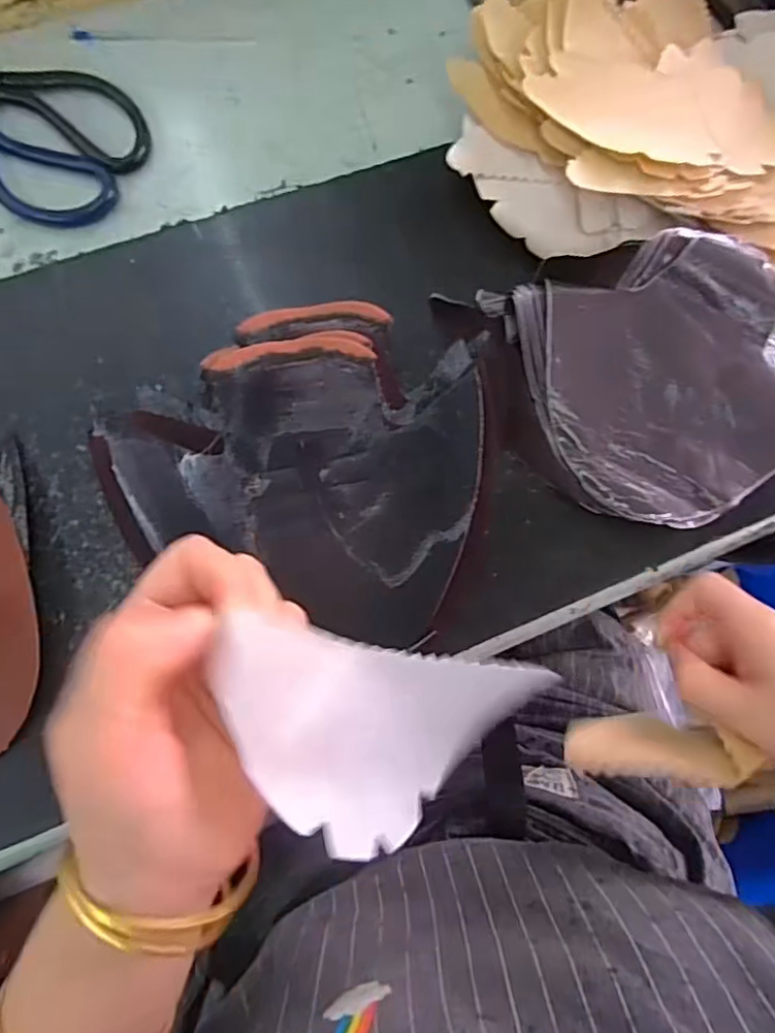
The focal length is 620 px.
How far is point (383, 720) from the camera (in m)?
0.215
